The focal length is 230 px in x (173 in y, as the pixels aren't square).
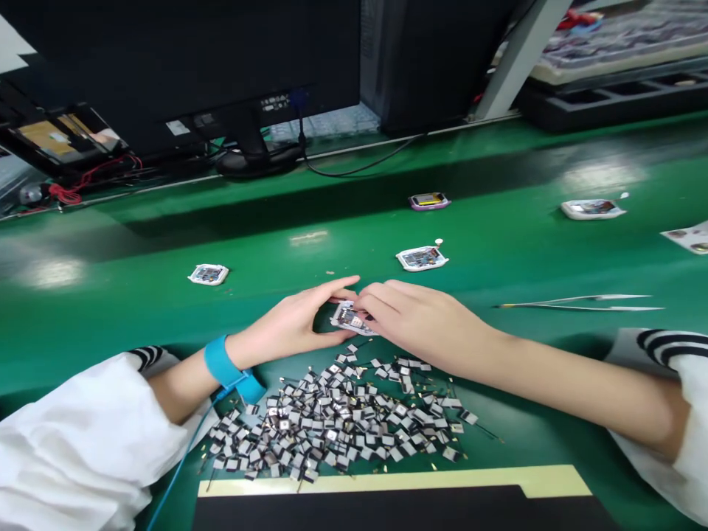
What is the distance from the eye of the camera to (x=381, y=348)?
22.7 cm

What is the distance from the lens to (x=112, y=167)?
16.77 inches

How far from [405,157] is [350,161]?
0.11 m

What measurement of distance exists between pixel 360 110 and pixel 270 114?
0.684 ft

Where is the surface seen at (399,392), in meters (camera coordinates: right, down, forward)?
(0.036, 0.142, 0.201)

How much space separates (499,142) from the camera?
555mm

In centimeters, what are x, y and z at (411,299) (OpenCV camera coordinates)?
(4.2, 3.4, 18.6)

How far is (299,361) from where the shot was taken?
0.21 m

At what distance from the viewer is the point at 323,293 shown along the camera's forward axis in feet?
0.67

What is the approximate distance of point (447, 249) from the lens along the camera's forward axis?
314 mm

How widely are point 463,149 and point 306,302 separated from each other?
0.62 metres

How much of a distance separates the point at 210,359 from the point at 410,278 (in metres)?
0.23

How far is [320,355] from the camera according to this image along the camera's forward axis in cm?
21.7

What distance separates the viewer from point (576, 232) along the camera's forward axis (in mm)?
335

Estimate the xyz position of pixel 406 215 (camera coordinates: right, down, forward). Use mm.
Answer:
(72, -95, 357)

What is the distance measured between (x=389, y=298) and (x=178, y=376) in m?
0.19

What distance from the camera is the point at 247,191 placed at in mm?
490
